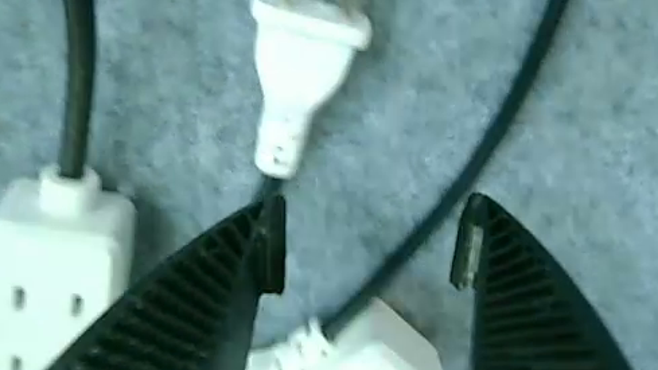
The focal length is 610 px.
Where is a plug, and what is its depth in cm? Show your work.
Location: (310, 38)
Edge pixels: (255, 53), (353, 55)
Size in pixels = √((353 - 255)² + (55 - 53)²) = 98 px
Physical size ≈ 2.1 cm
Depth = focal length × physical size / size in pixels = 610 × 2.1 / 98 = 13.1 cm
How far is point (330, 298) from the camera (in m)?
0.173
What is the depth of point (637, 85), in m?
0.153
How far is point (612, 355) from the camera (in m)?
0.084
